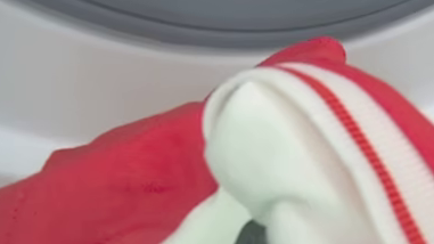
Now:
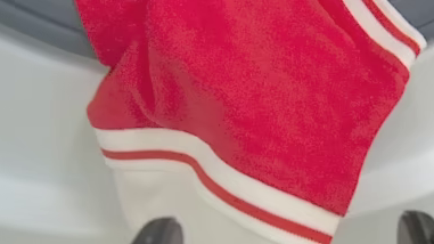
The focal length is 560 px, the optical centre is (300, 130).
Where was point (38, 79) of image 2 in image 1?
[64, 56]
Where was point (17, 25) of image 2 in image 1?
[44, 11]
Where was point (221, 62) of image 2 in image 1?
moved
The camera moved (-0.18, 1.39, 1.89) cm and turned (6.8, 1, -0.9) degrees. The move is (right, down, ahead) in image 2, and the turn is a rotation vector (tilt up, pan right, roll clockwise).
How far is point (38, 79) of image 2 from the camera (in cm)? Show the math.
In image 1: (64, 56)
Lens distortion: small
Corrected for the turn = (64, 56) rotated by (-6.8, -1, 0.9) degrees = (55, 119)
Parallax in y = 119 - 79 = 40 px
Pixels from centre = 119 - 130 = -11 px
Depth = (focal length * move down - pixels from centre * move ahead) / parallax = (560 * 1.39 - (-11) * 1.89) / 40 = (778.4 - (-20.79)) / 40 = 799.19 / 40 = 20.0 cm
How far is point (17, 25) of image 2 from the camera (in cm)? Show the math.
In image 1: (44, 11)
Lens distortion: small
Corrected for the turn = (44, 11) rotated by (-6.8, -1, 0.9) degrees = (38, 74)
Parallax in y = 74 - 25 = 49 px
Pixels from centre = 74 - 130 = -56 px
Depth = (focal length * move down - pixels from centre * move ahead) / parallax = (560 * 1.39 - (-56) * 1.89) / 49 = (778.4 - (-105.84)) / 49 = 884.24 / 49 = 18.0 cm
